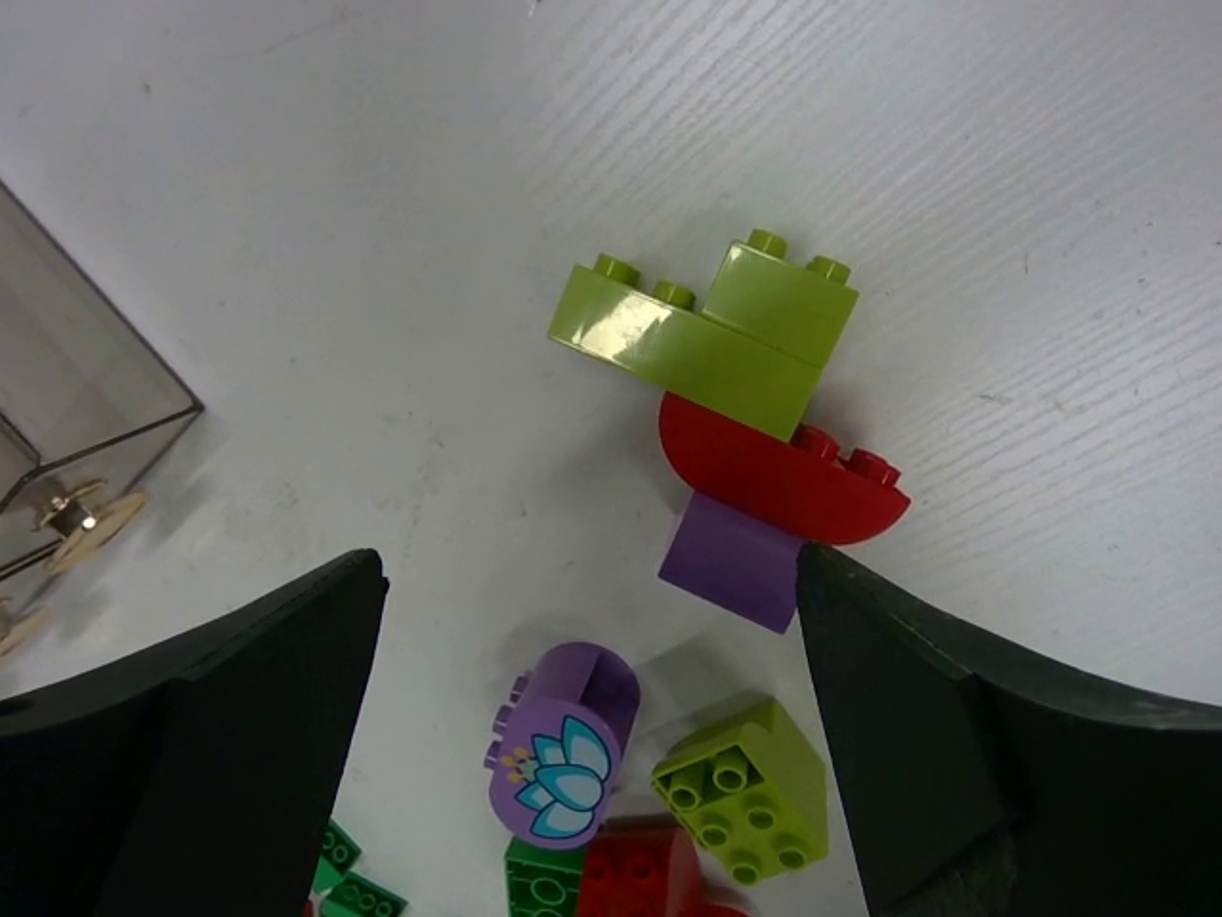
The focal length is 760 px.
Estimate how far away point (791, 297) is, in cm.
17.3
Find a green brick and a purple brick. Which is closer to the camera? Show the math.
Green brick: pixel (745, 782), depth ≈ 21.5 cm
Purple brick: pixel (736, 562), depth ≈ 17.7 cm
Depths: 17.7 < 21.5
Closer to the camera: purple brick
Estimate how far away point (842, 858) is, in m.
0.27
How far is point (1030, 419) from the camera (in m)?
0.20
